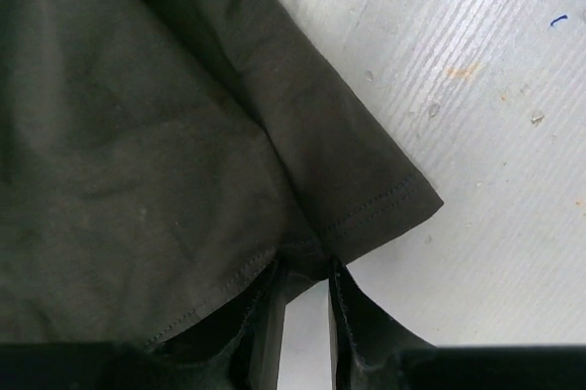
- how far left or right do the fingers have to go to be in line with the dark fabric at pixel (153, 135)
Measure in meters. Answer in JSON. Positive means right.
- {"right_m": -0.052}
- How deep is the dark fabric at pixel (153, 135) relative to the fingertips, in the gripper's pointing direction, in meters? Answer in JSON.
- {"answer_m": 0.025}
